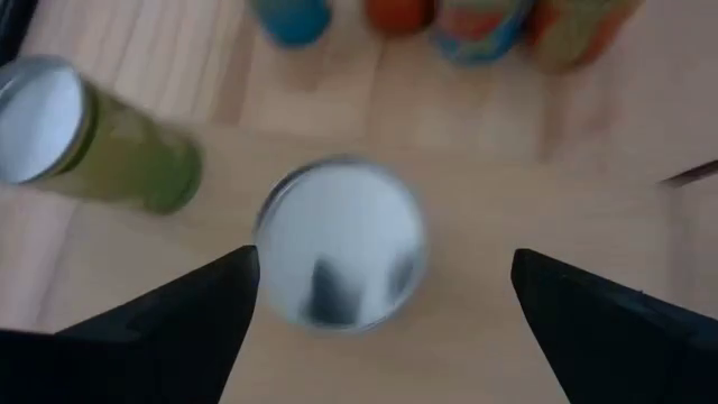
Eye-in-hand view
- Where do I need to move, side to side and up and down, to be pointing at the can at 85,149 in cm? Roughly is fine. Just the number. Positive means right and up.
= -14, +2
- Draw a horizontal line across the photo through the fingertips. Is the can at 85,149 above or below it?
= above
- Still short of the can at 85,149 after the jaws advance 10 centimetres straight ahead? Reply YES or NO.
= NO
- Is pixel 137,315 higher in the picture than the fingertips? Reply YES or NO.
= NO
